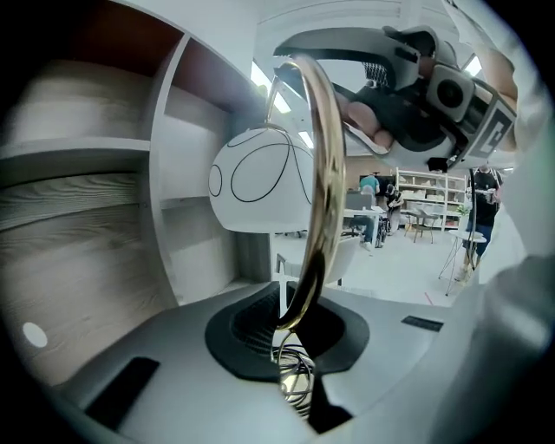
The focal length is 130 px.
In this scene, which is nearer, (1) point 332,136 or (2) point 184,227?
(1) point 332,136

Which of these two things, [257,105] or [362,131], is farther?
[257,105]

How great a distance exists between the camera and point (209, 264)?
33.2cm

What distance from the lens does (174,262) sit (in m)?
0.245

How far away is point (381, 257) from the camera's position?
1.727 m

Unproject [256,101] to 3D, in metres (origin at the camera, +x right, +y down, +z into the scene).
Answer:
(-0.064, -0.336, 0.295)

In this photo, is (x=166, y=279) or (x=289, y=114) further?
(x=289, y=114)

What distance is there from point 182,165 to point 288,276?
0.462m

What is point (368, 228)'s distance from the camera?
2066mm

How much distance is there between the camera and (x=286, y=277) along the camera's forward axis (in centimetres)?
43.7

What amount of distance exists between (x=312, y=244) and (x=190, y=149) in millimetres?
354

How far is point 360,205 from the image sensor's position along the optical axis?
1867 mm

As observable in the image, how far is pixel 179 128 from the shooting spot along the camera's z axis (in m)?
0.223

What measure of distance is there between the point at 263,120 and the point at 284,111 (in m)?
2.255

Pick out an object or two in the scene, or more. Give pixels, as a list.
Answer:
- curved brass stem (321,173)

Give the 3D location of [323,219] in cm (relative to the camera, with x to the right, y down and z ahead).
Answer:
(2.2, 0.0, 6.2)

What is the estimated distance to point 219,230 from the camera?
14.35 inches

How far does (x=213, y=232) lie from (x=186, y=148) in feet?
0.752
